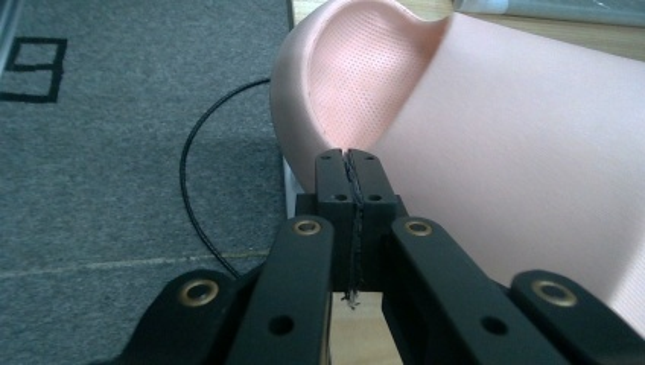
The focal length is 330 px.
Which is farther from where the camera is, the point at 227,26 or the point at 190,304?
the point at 227,26

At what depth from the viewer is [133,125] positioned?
2.630 ft

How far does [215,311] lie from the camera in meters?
0.055

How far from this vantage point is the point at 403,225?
0.250ft

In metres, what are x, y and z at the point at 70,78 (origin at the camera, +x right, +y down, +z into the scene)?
(-0.628, -0.260, 0.816)

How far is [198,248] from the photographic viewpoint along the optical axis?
726mm

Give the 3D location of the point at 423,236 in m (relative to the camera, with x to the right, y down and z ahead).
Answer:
(0.022, 0.012, 0.072)

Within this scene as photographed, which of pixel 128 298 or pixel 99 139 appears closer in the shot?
pixel 128 298

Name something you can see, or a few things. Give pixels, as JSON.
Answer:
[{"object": "pink slipper", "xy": [487, 143]}]

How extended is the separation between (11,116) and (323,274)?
1.006 meters

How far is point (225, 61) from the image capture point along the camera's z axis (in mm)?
929

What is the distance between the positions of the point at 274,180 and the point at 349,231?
75.3 cm

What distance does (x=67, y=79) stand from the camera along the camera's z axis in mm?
811

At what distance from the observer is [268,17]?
3.352ft

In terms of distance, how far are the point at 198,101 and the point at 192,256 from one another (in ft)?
1.325

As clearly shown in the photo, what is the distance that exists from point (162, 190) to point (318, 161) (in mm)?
750

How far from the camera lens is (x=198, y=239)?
73.3 centimetres

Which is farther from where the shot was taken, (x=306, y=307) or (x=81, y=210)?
(x=81, y=210)
